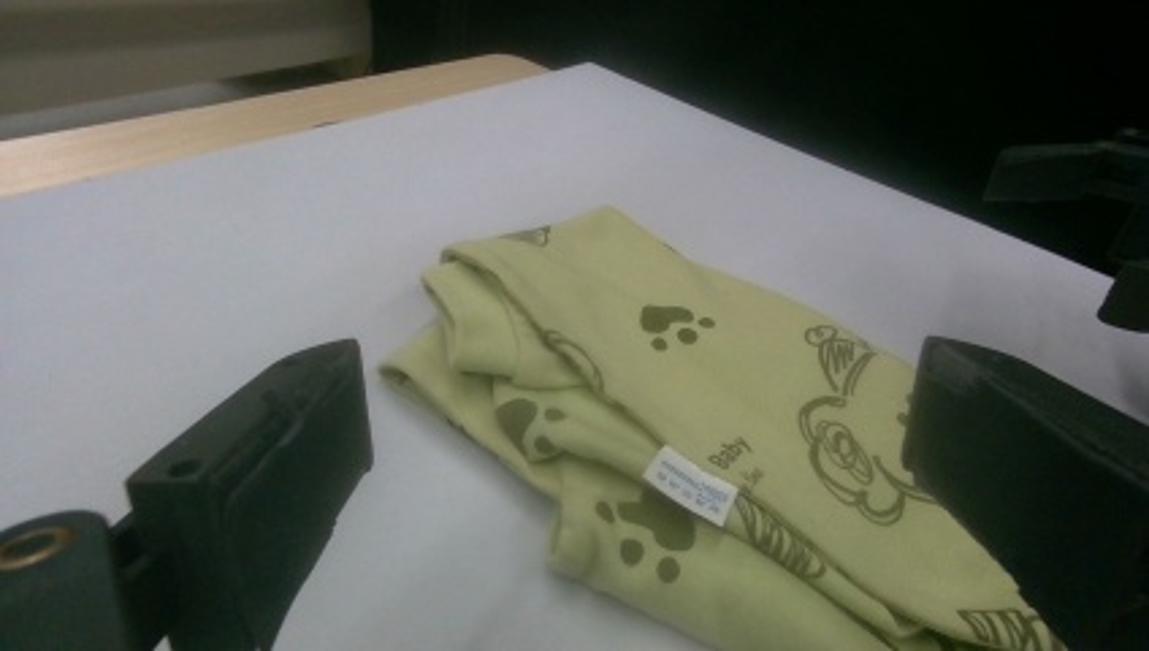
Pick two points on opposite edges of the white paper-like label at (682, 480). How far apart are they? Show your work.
True span ~ 2.6 cm
Endpoints: (650, 462), (730, 508)
Span in pixels = sqrt((730 - 650)**2 + (508 - 462)**2) = 92 px
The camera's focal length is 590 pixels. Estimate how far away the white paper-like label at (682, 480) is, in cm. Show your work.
Depth = focal length * true span / span in pixels = 590 * 2.6 / 92 = 16.7 cm
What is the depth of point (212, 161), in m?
0.30
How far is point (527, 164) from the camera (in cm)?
36.1
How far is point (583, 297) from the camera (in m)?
0.23
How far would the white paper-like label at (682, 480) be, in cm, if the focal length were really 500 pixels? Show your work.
Depth = focal length * true span / span in pixels = 500 * 2.6 / 92 = 14.1 cm
